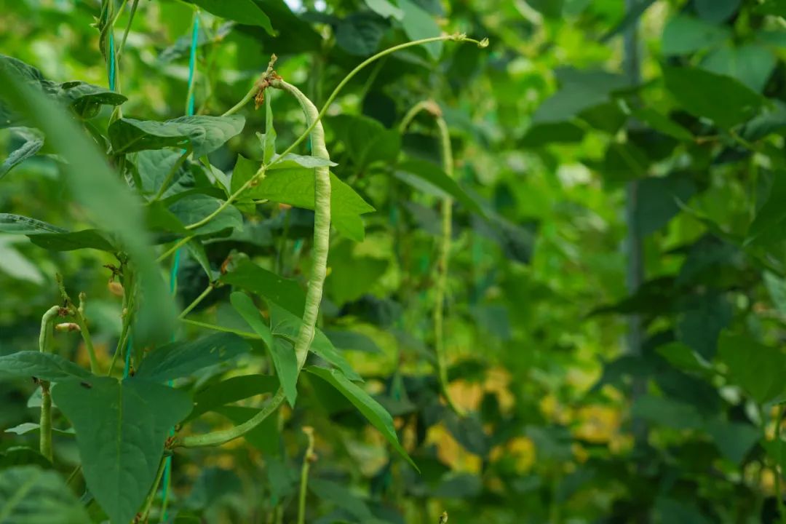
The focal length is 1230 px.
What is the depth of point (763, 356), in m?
1.272
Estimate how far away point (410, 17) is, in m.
1.317
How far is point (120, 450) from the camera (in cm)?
89.8
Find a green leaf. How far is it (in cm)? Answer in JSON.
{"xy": [175, 134], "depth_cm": 95.5}
